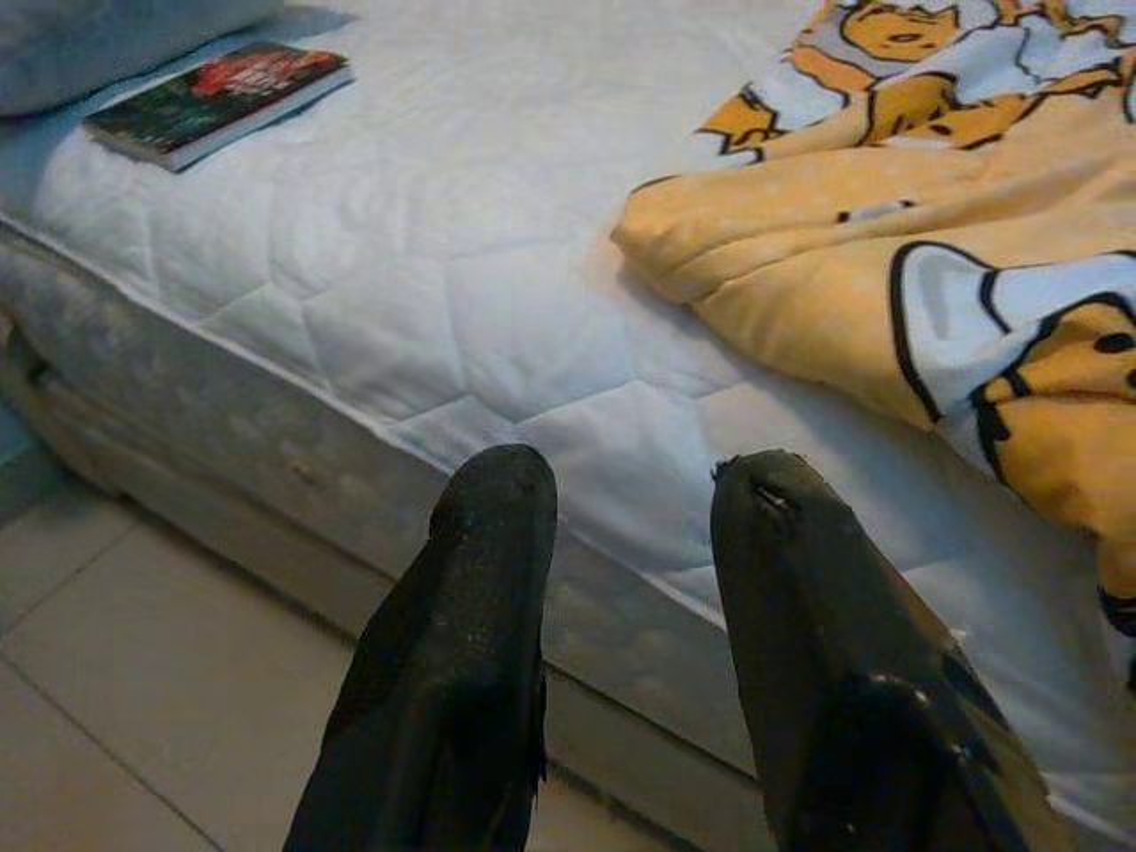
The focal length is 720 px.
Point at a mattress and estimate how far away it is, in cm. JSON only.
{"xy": [380, 291], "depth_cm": 47.4}
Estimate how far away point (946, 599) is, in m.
0.320
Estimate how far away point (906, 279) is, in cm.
32.2
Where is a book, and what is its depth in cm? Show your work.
Position in the image: (174, 123)
Edge pixels: (118, 150), (334, 53)
Size in pixels = √((334 − 118)² + (150 − 53)²) = 237 px
Real size ≈ 21.1 cm
Depth = focal length × real size ÷ size in pixels = 720 × 21.1 ÷ 237 = 64.1 cm
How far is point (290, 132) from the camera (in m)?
0.611
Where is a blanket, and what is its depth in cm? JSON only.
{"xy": [916, 244], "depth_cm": 35.4}
